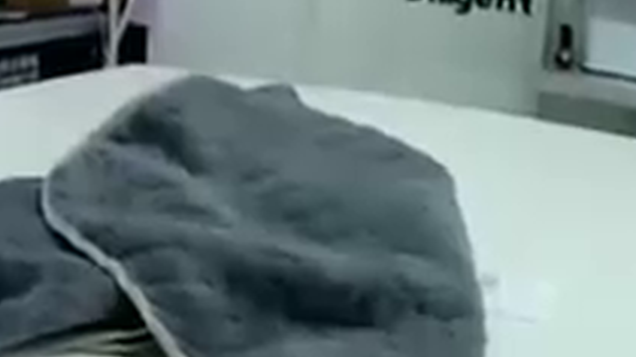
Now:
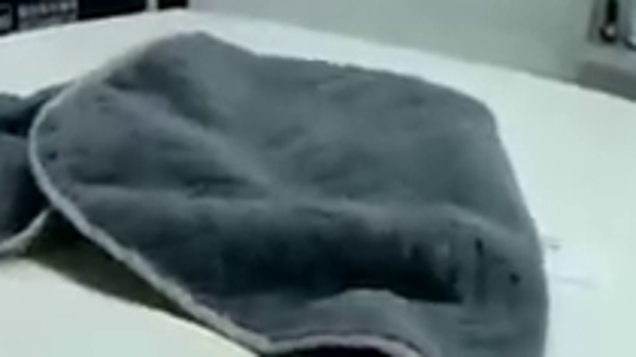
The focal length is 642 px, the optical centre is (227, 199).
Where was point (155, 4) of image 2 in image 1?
[115, 59]
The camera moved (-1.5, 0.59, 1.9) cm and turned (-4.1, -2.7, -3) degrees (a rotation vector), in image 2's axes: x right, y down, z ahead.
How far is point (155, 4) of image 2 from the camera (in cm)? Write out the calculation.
In image 1: (115, 59)
Lens distortion: too large to triangulate
Depth ≈ 270.9 cm
